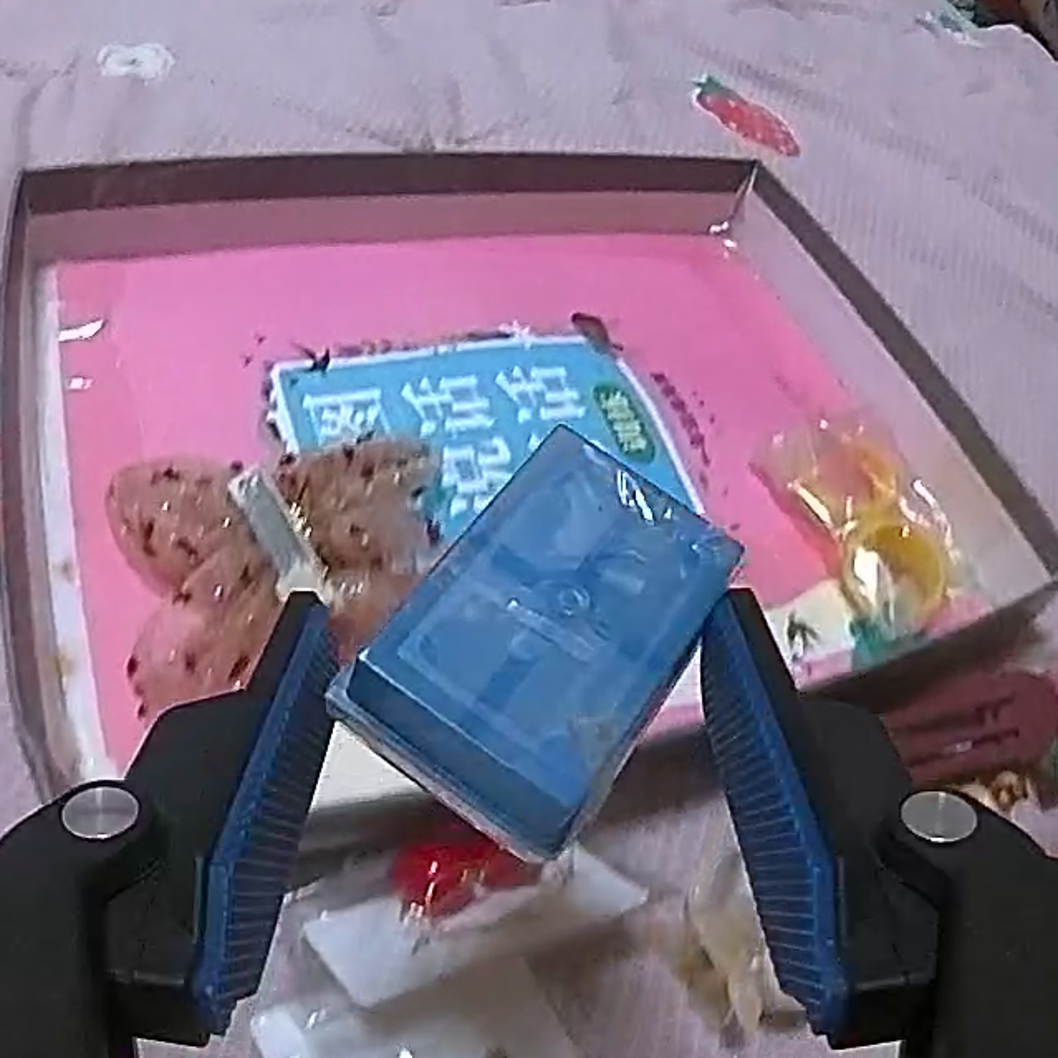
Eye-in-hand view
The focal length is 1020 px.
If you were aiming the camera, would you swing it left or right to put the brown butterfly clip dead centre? left
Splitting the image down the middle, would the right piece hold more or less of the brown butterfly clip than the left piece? less
